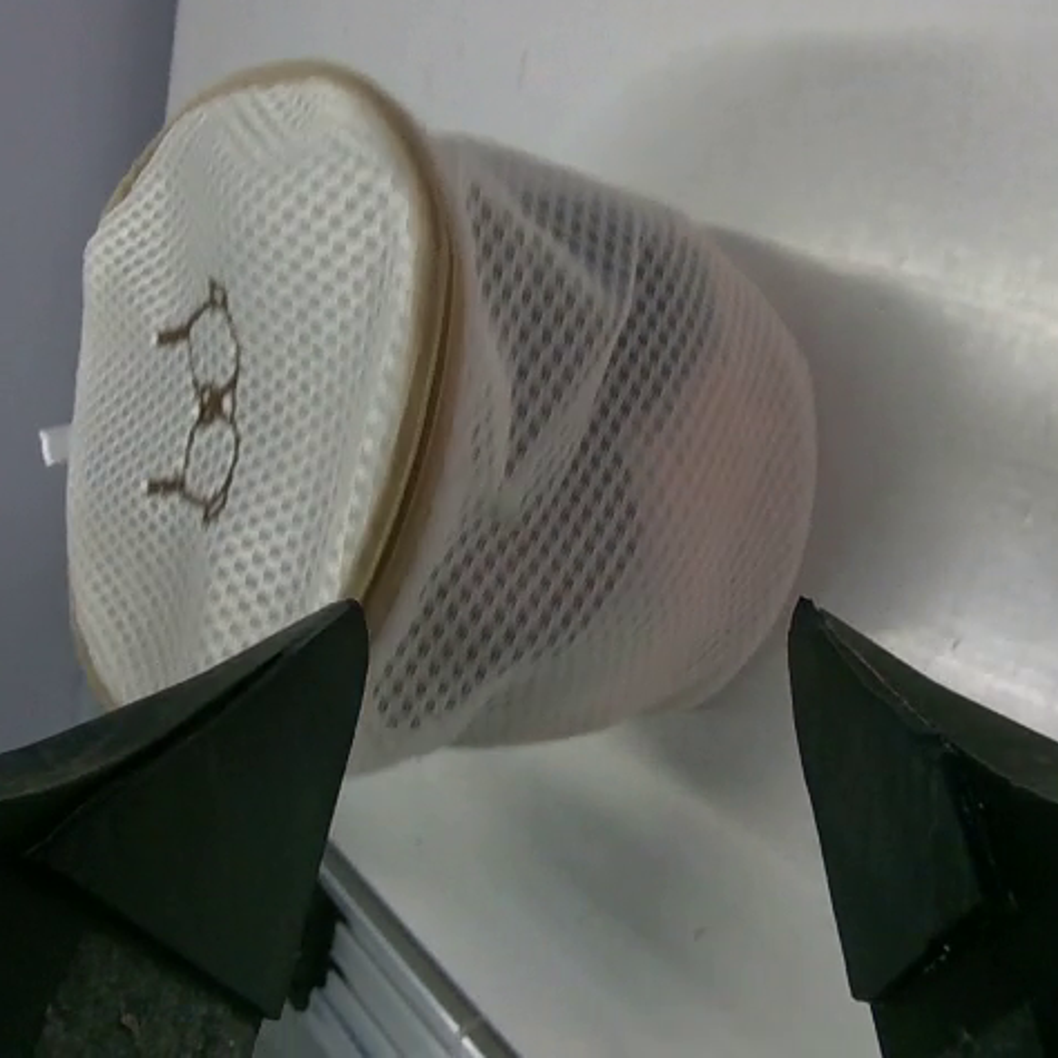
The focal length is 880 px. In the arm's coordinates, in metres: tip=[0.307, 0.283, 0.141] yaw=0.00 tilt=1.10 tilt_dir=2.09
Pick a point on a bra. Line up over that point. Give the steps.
Bra: at (733, 467)
Spot straight below the gripper: (919, 588)
Error right in the image ~ -0.026 m
Error up in the image ~ 0.032 m
Image right, in the arm's axes = (cos(yaw), sin(yaw)) = (cos(0.00), sin(0.00)) = (1.000, 0.000)
Image up, in the arm's axes = (-sin(yaw), cos(yaw)) = (0.000, 1.000)
Move = error right * image right + error up * image up = -0.026 * (1.000, 0.000) + 0.032 * (0.000, 1.000) = (-0.026, 0.032) m
Goal = tip + move = (0.307, 0.283) + (-0.026, 0.032) = (0.281, 0.315) m
Distance to move = sqrt((-0.026)**2 + 0.032**2) = 0.041 m
Already lined up (within 0.02 m)? 0.041 >= 0.02, so no
